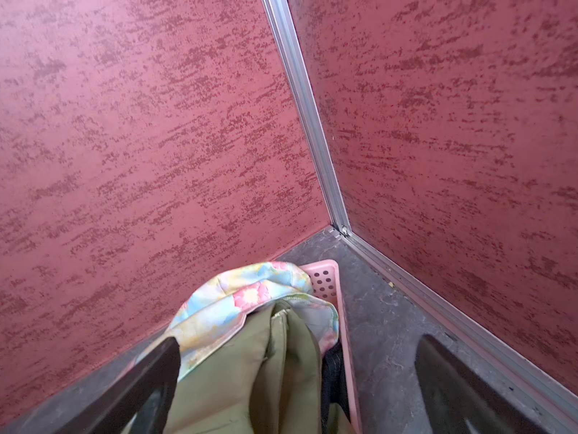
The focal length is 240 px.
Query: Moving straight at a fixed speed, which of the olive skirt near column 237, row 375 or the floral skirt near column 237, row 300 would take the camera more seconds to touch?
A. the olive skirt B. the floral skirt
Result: B
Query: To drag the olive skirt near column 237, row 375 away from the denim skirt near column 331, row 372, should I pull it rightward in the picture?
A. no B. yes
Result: A
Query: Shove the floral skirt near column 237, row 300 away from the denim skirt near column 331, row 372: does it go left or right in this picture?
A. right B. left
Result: B
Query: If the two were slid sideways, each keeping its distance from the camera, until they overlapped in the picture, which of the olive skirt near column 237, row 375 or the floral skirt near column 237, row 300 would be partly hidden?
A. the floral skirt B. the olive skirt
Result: A
